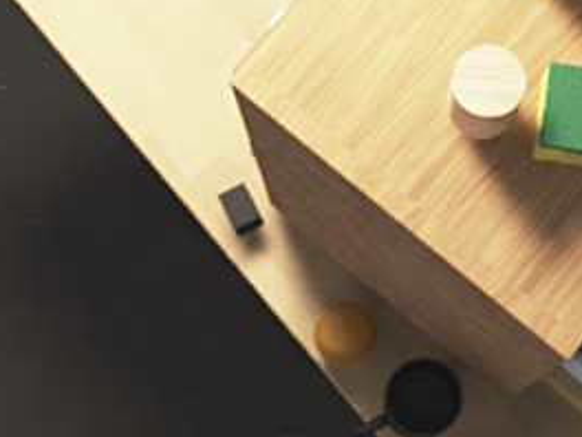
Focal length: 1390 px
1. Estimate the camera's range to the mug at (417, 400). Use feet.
It's about 4.4 feet away.
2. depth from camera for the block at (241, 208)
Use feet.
Approximately 4.4 feet.
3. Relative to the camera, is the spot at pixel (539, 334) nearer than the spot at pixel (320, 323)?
Yes
